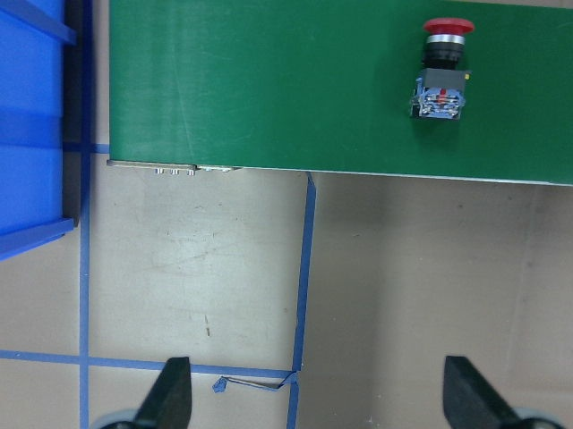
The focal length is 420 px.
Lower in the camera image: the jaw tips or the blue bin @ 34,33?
The jaw tips are lower in the camera image.
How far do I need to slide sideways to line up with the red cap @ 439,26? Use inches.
My estimate is 4.2 in to the right.
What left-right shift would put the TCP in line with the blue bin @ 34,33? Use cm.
Estimate: 23.7 cm to the left.
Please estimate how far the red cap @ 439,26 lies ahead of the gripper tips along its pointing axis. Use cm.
19.6 cm or so.
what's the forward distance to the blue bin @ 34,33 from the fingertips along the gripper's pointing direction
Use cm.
It's 22.2 cm.
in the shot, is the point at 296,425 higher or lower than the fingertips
In the shot, the point at 296,425 appears lower than the fingertips.
